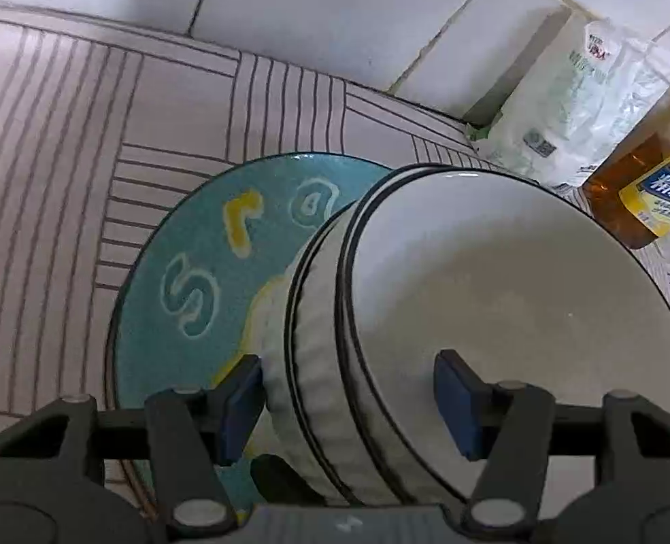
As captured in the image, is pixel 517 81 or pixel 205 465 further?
pixel 517 81

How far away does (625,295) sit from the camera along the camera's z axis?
0.510 feet

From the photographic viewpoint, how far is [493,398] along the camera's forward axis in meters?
0.099

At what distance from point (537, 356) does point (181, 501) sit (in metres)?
0.136

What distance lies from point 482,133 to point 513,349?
0.813ft

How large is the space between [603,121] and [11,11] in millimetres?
392

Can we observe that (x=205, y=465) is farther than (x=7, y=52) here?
No

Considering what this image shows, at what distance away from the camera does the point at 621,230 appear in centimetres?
41.4

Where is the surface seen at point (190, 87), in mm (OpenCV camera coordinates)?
(-83, -104, 267)

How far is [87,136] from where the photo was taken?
22.7 centimetres

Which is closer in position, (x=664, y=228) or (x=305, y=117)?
(x=305, y=117)

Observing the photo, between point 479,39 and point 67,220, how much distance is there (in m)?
0.279

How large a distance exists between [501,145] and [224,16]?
213 millimetres

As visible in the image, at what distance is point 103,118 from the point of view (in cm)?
23.5

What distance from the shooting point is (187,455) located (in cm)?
7.7

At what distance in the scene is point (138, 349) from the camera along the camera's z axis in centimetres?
16.2

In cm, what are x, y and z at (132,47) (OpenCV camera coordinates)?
(-11.8, -12.9, 25.7)

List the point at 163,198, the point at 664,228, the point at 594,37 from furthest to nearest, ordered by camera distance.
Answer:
the point at 664,228 → the point at 594,37 → the point at 163,198

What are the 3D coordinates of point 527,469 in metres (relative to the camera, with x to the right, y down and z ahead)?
(0.029, 0.030, 0.070)

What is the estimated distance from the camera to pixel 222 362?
194 millimetres

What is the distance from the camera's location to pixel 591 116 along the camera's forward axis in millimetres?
306

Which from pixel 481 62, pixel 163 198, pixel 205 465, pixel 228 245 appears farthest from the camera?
pixel 481 62
